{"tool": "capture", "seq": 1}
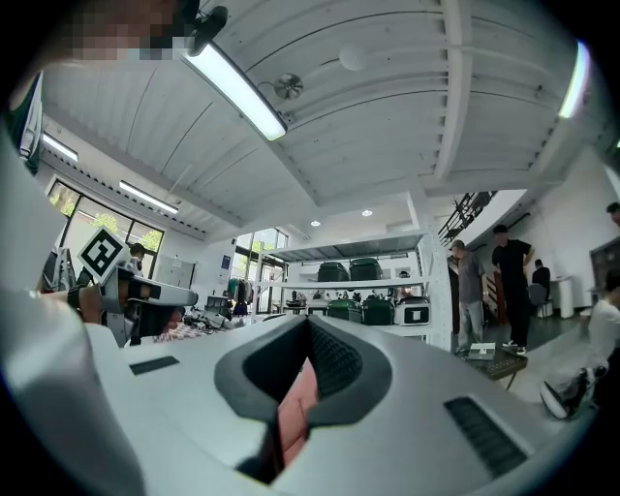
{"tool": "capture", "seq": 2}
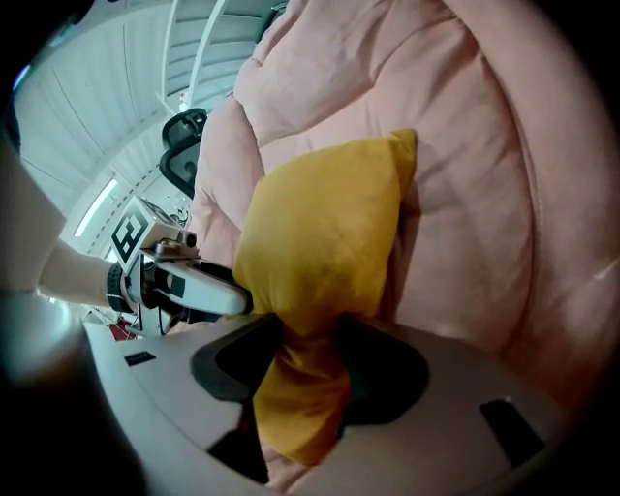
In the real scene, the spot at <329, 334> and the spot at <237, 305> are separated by 0.08m, point to point.
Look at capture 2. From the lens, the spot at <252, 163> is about 0.26m away.
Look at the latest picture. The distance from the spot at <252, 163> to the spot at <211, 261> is 0.21m.
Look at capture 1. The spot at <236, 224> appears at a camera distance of 2.98m.
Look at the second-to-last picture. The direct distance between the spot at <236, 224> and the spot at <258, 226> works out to 0.58m.
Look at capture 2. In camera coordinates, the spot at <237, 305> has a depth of 0.12m.
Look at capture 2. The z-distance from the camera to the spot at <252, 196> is 0.26m.
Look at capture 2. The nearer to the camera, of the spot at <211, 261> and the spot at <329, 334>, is the spot at <329, 334>.
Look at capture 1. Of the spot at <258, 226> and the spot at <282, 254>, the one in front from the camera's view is the spot at <282, 254>.
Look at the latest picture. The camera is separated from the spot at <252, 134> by 0.25m.
